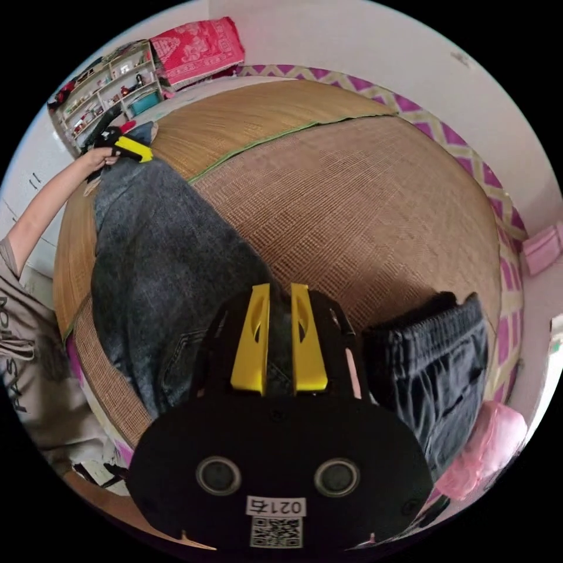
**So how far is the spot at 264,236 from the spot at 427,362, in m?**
It's about 0.286 m.

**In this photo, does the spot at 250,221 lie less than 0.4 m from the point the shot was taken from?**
Yes

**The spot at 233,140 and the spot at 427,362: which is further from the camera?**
The spot at 233,140 is further away.

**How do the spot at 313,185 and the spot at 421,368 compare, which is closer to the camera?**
That's the spot at 421,368.

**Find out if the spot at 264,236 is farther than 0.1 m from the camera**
Yes

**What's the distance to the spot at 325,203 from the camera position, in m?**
Its depth is about 0.282 m.

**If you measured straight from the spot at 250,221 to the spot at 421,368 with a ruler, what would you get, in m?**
About 0.326 m.

